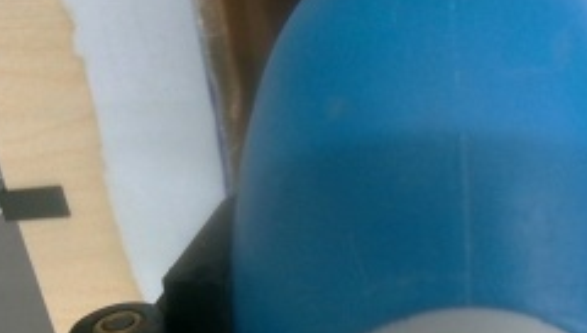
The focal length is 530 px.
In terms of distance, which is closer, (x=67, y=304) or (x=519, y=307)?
(x=519, y=307)

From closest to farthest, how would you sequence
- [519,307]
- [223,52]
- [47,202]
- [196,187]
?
[519,307], [223,52], [196,187], [47,202]

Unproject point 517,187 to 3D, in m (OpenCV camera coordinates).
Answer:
(0.028, 0.003, 0.064)

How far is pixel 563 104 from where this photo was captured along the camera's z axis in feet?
0.221

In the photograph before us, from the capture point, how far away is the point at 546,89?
6.8 centimetres

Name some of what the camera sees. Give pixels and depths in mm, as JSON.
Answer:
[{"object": "smooth blue plastic bottle", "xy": [453, 170], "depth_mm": 65}]

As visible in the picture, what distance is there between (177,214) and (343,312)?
0.281 metres

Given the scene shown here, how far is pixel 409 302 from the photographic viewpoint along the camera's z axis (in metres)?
0.063

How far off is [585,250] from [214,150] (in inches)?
10.65

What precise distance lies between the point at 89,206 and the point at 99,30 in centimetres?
11.4

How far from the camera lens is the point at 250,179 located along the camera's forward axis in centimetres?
8.0

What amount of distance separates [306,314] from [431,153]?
2.6 centimetres

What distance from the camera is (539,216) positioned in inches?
2.49

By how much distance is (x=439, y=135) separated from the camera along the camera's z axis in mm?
67

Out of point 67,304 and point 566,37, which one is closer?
point 566,37

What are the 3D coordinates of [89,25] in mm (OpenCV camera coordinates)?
(-108, -75, 308)

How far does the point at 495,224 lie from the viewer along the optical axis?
0.063 meters

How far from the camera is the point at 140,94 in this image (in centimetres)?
31.7
